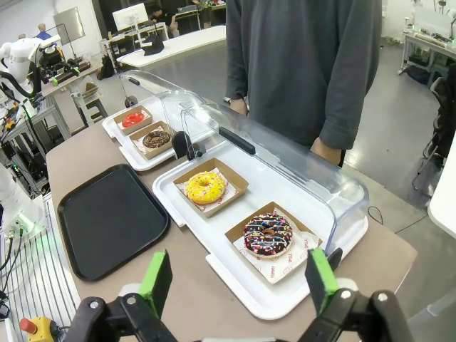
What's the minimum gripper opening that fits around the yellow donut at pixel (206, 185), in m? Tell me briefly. The yellow donut at pixel (206, 185) measures 0.085 m across.
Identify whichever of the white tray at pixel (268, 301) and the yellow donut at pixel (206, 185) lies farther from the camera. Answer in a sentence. Of the white tray at pixel (268, 301) and the yellow donut at pixel (206, 185), the one with the larger depth is the yellow donut.
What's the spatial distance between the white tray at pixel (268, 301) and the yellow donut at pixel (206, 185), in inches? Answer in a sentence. The distance separating the white tray at pixel (268, 301) and the yellow donut at pixel (206, 185) is roughly 11.8 in.
